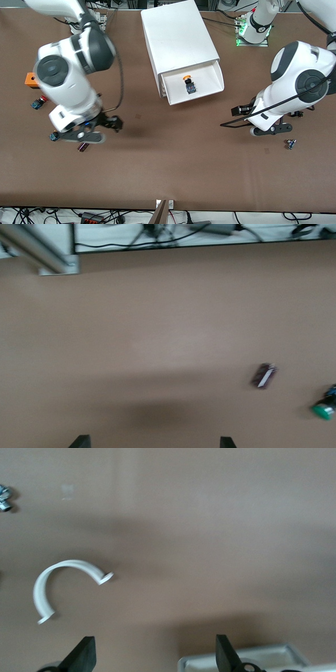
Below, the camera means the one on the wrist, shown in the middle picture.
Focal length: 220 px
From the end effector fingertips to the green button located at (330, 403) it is 445 millimeters.
